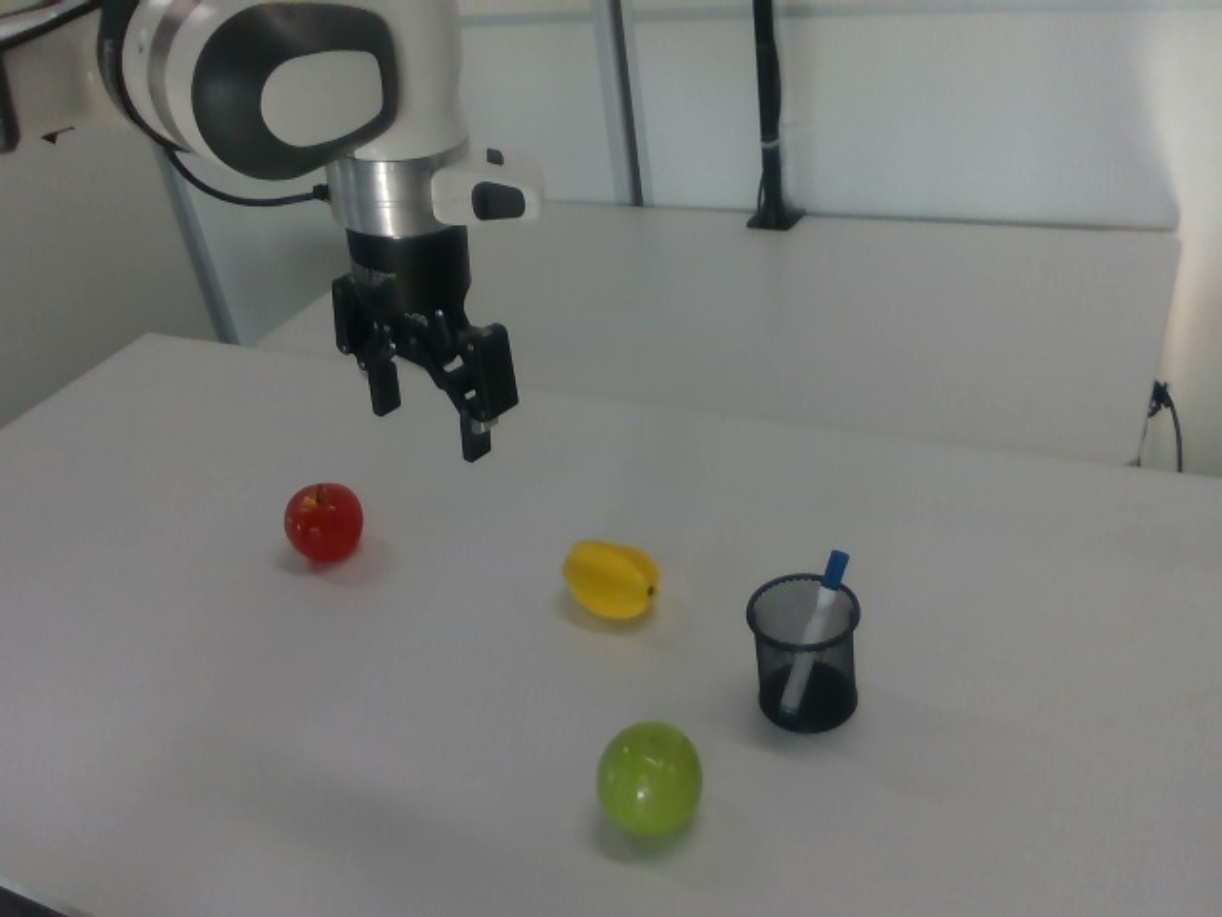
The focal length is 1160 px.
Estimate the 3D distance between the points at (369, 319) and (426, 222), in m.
0.150
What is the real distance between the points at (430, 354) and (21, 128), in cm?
26.3
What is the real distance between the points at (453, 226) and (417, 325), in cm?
7.1
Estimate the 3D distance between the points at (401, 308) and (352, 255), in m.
0.045
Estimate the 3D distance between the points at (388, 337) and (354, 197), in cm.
11.5
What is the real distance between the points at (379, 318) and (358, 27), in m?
0.224
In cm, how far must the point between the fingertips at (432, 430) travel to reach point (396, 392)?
4.6
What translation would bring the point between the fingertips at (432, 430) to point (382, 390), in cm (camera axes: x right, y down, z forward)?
-3.7, -2.9, 0.9
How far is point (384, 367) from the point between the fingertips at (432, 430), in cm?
5.7
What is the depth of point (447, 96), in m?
0.670
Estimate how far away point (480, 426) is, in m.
0.776
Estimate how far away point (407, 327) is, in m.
0.765
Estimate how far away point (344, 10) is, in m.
0.599
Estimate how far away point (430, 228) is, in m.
0.695
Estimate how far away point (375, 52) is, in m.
0.604
